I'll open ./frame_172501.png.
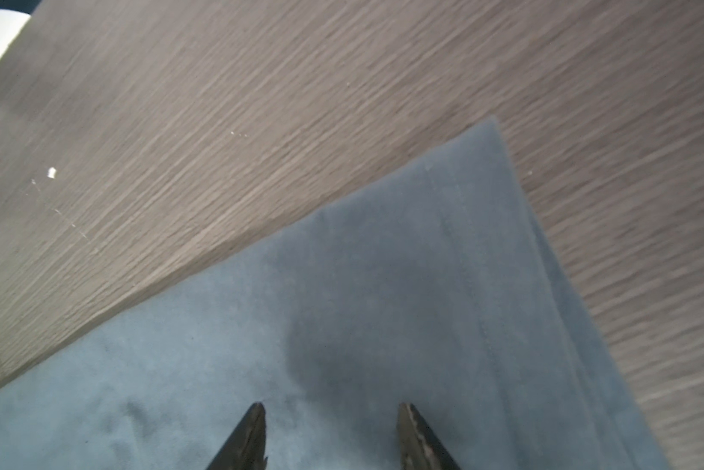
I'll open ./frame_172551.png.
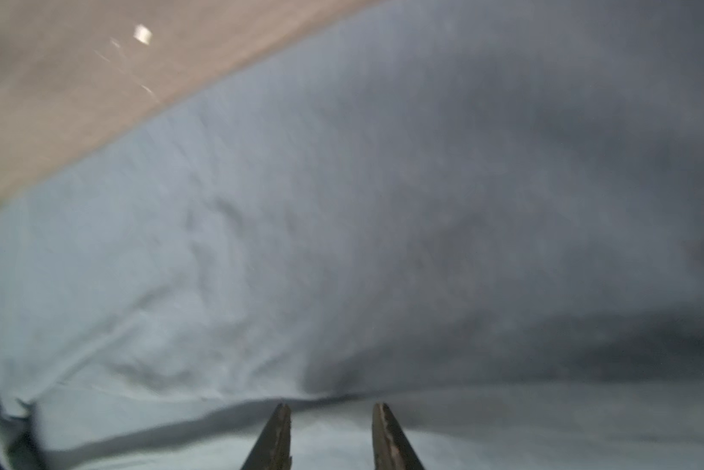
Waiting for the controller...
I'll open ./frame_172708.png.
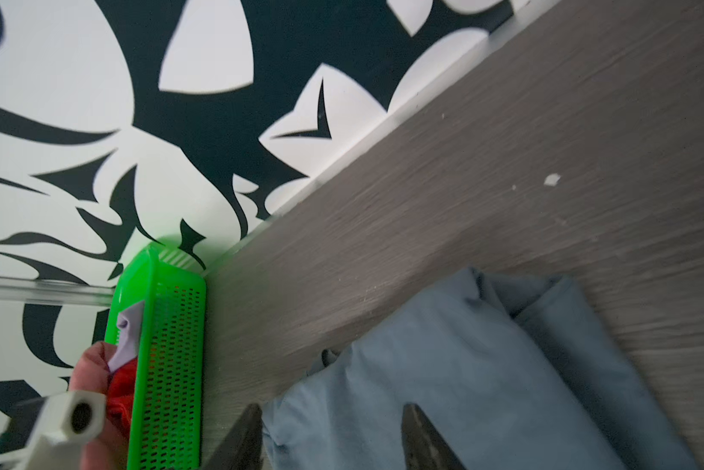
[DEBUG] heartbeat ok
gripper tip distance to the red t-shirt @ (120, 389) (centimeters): 40.3
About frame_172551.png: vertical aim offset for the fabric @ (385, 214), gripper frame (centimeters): 5.3 up
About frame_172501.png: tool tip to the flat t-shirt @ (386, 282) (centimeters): 4.8
